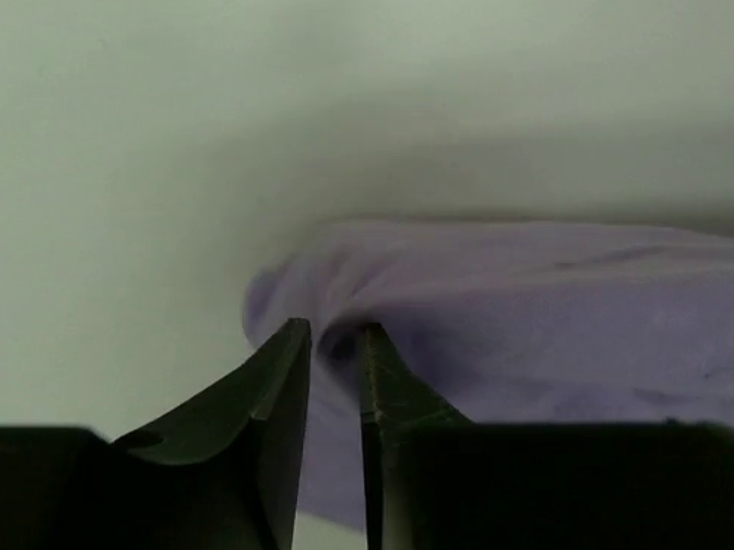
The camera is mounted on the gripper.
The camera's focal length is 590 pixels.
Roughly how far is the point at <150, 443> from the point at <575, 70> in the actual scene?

9.2 inches

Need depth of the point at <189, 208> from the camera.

10.3 inches

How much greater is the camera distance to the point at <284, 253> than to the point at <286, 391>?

6.7 inches

